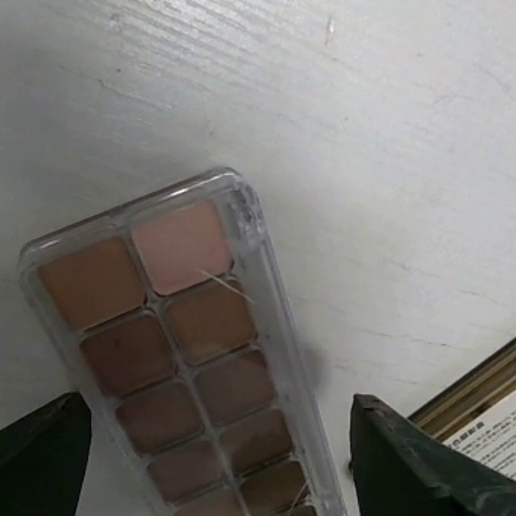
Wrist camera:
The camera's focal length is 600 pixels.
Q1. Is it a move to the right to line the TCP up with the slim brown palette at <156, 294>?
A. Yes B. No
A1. B.

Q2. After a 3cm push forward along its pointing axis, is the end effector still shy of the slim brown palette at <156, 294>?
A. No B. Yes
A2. A.

